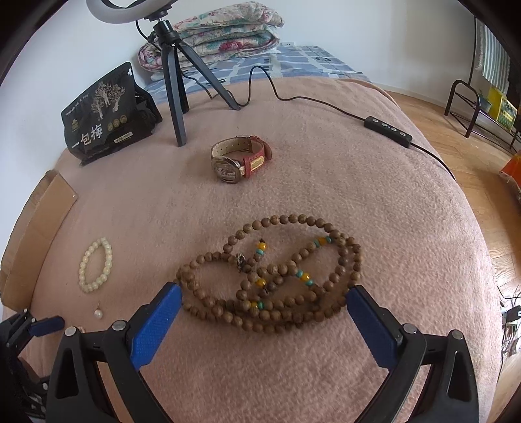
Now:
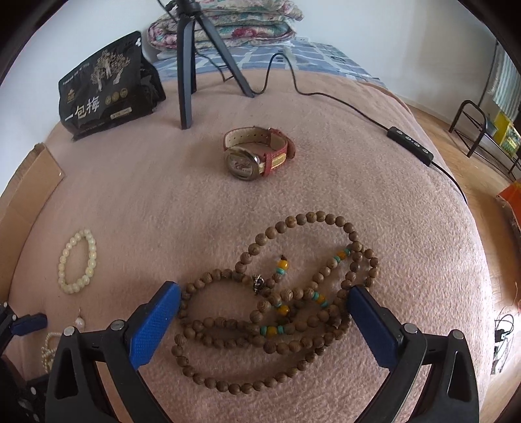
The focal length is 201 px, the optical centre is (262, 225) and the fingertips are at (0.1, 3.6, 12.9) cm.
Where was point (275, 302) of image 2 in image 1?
[255, 277]
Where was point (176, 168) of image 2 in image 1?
[175, 179]
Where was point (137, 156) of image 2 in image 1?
[142, 173]
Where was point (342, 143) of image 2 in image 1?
[317, 139]
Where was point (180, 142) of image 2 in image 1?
[177, 157]
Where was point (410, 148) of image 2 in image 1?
[387, 134]
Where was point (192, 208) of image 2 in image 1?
[189, 209]
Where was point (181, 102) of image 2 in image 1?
[174, 122]
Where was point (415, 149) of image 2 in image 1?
[393, 134]
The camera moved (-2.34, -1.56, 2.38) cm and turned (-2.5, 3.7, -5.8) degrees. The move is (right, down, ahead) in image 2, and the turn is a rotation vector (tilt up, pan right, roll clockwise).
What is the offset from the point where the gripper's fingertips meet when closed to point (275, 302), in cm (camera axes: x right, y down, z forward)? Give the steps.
Match in image 1: (255, 277)
Lens distortion: small
With the camera's turn undone = (255, 277) rotated by (2.5, -3.7, 5.8) degrees = (237, 266)
Disparity in x = 237 − 275 = -38 px
Pixels from centre = 237 − 262 = -25 px
Depth = (focal length × move right − pixels from centre × move ahead) ÷ disparity = (201 × (-2.34) − (-25) × 2.38) ÷ (-38) = (-470.34 − (-59.5)) ÷ (-38) = -410.84 ÷ (-38) = 10.8 cm
Right of the camera ≈ 0.7 cm
Down from the camera ≈ 4.4 cm
Offset = (right, down, depth) − fingertips = (0.7, 4.4, 10.8) − (0.1, 3.6, 12.9) = (0.6, 0.8, -2.1) cm
Would the fingertips close on that exact spot? yes
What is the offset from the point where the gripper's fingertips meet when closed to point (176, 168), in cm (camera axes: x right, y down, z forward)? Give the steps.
Match in image 1: (175, 179)
Lens distortion: too large to triangulate
Depth ≈ 16.9 cm
Right of the camera ≈ -7.9 cm
Down from the camera ≈ -5.3 cm
Offset = (right, down, depth) − fingertips = (-7.9, -5.3, 16.9) − (0.1, 3.6, 12.9) = (-8.0, -8.9, 4.0) cm
Would the fingertips close on that exact spot? no
